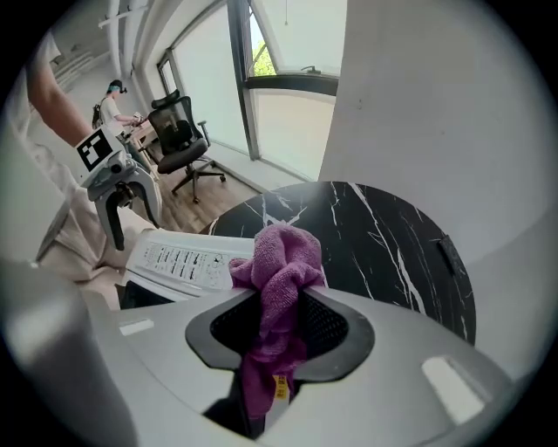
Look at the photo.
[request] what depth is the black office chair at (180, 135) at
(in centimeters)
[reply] 106 cm
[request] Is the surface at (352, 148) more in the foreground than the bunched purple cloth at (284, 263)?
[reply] No
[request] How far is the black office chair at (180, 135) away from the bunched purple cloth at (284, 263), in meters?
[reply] 1.72 m
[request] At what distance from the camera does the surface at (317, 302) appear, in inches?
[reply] 3 in
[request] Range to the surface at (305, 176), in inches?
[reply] 48 in
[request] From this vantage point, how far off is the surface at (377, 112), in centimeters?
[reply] 32 cm
